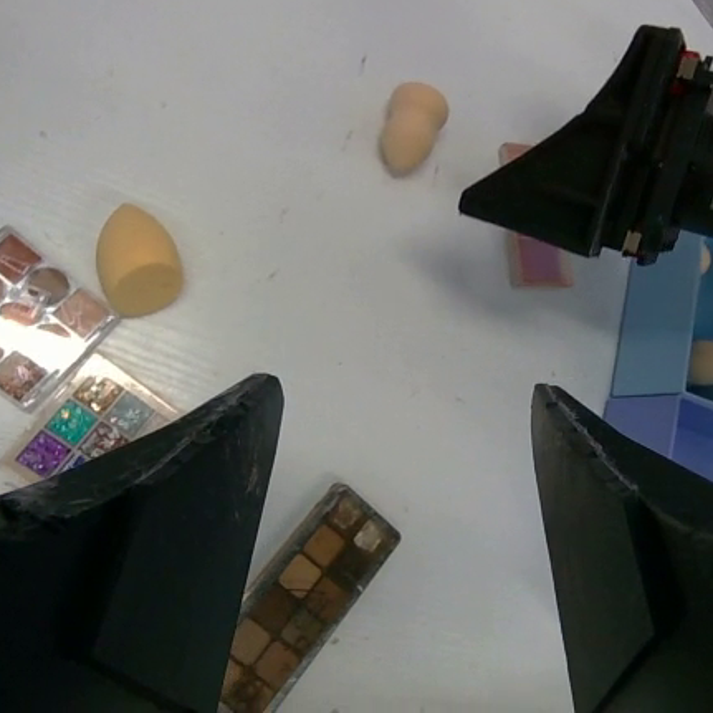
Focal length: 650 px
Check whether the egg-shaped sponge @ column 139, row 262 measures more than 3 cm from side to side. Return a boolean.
True

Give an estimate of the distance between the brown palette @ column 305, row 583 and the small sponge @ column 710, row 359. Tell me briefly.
Approximately 30.7 cm.

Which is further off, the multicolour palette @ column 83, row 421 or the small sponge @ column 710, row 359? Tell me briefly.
The small sponge sits farther back.

